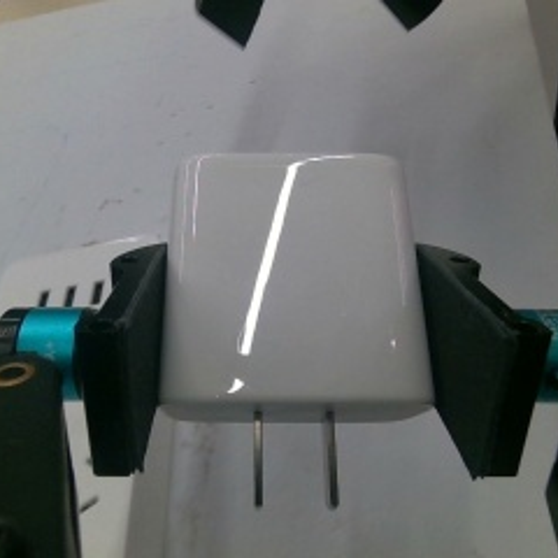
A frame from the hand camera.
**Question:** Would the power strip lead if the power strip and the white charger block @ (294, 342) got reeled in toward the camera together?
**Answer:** No.

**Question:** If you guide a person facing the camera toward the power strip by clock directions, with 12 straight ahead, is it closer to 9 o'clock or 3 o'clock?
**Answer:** 3 o'clock.

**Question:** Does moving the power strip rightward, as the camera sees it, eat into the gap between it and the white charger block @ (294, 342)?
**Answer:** Yes.

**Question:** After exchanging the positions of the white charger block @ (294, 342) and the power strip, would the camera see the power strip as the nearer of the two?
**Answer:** Yes.

